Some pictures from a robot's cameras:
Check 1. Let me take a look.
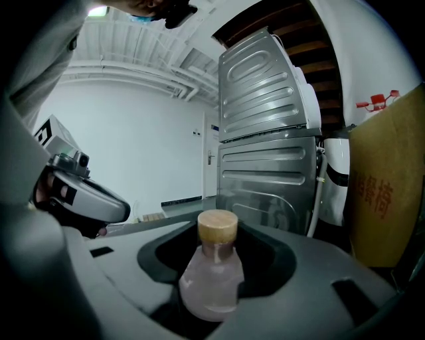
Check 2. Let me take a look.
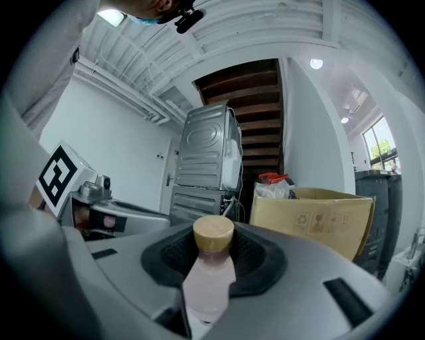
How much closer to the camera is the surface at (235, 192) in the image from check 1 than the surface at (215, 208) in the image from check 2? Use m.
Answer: 0.16 m
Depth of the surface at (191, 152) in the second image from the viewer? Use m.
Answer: 0.87 m
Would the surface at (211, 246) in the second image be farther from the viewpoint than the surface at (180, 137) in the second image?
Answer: no
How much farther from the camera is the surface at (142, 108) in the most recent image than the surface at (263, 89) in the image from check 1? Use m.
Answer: 1.26 m
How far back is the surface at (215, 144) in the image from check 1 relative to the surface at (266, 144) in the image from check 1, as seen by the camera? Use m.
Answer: 2.13 m
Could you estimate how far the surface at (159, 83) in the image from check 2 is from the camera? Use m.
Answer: 1.13 m
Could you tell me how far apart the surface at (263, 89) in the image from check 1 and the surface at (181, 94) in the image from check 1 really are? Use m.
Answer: 1.98 m
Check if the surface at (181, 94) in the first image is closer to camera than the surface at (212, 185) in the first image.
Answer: yes
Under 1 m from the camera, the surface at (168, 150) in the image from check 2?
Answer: no
